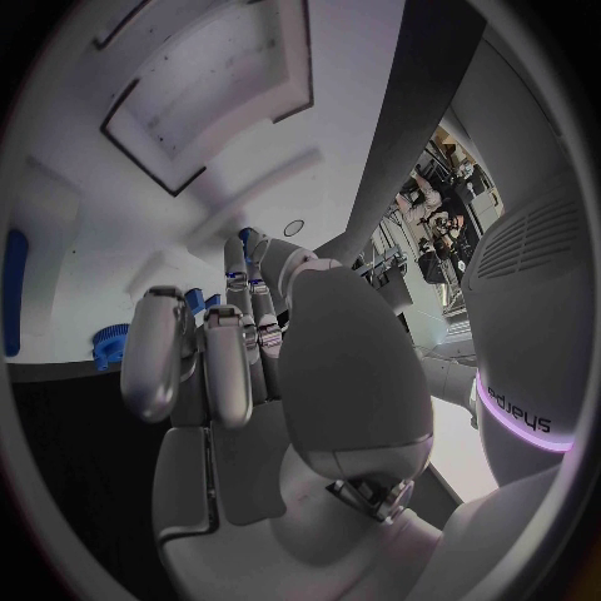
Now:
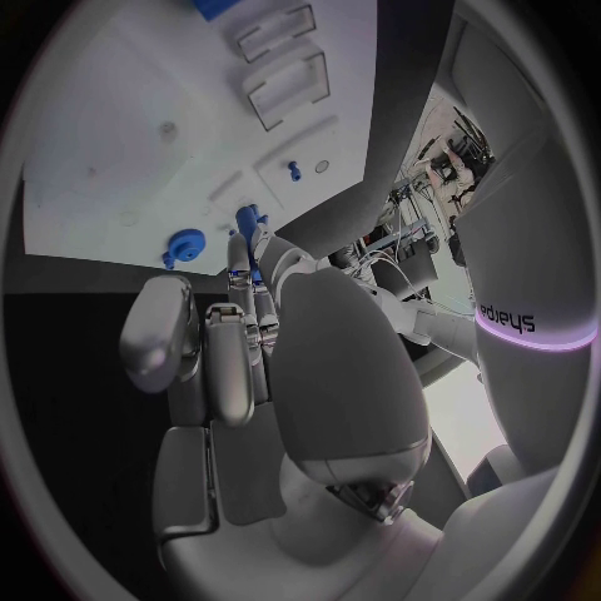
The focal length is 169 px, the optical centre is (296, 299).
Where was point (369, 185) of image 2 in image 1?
[351, 234]
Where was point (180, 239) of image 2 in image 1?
[107, 340]
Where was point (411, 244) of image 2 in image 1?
[384, 272]
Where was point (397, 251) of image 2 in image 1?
[371, 280]
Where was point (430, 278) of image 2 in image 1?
[405, 303]
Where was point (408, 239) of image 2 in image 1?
[382, 267]
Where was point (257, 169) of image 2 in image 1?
[190, 247]
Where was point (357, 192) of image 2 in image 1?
[337, 243]
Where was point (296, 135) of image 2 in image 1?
[249, 187]
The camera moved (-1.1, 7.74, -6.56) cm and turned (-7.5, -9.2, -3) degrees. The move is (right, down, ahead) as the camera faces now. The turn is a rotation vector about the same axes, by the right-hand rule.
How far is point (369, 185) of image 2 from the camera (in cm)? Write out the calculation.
Match in image 1: (351, 234)
Lens distortion: too large to triangulate
Depth by eye ≈ 32.4 cm
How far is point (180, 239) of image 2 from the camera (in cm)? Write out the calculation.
Match in image 1: (107, 340)
Lens distortion: too large to triangulate
Depth by eye ≈ 20.5 cm
